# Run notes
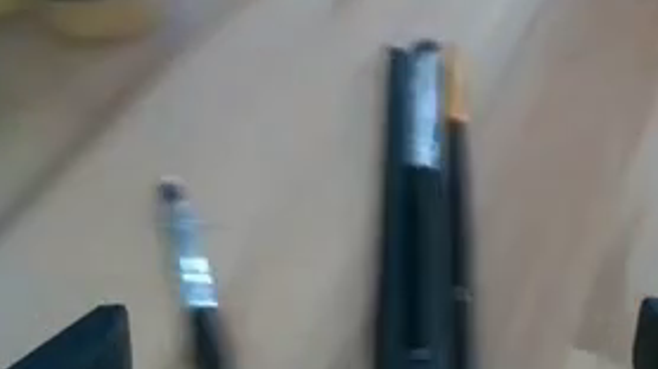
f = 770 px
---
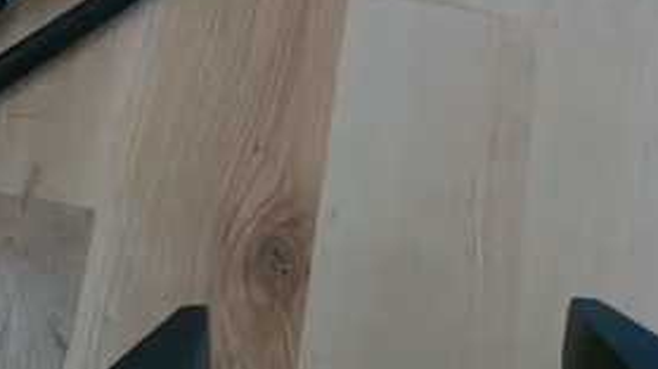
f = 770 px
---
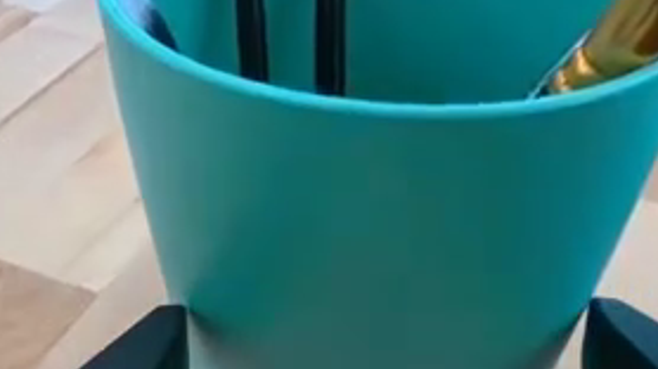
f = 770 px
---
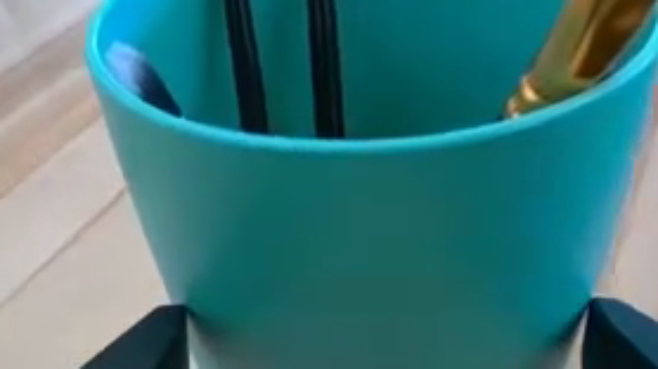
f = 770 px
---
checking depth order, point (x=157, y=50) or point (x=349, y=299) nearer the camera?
Point (x=349, y=299) is nearer.
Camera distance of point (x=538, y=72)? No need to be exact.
About 9 centimetres.
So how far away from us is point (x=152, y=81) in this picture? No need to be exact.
Looks like 11 centimetres.
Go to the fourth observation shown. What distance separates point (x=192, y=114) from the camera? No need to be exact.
12 centimetres or so.
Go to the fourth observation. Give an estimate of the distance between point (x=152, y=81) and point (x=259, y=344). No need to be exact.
It's about 4 centimetres.
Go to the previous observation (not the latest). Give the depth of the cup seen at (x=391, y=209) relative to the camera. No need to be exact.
That's 8 centimetres.
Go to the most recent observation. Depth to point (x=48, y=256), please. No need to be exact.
That's 26 centimetres.
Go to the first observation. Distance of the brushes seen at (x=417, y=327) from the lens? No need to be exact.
The camera is 13 centimetres from the brushes seen at (x=417, y=327).
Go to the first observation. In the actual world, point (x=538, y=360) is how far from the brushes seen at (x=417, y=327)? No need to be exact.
Looks like 2 centimetres.
